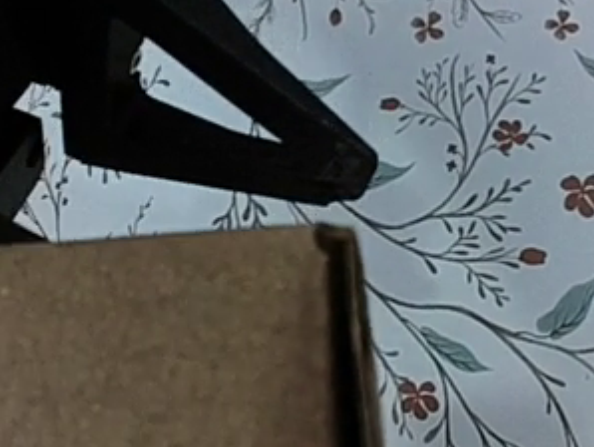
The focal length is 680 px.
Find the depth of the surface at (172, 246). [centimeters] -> I'd say 5.7 centimeters.
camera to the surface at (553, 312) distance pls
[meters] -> It's roughly 0.227 meters from the lens.
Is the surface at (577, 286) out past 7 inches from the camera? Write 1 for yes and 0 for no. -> 1
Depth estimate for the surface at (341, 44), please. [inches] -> Looks like 11.0 inches.
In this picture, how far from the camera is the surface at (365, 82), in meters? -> About 0.273 meters from the camera.
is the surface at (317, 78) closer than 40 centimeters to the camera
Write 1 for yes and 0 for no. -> 1
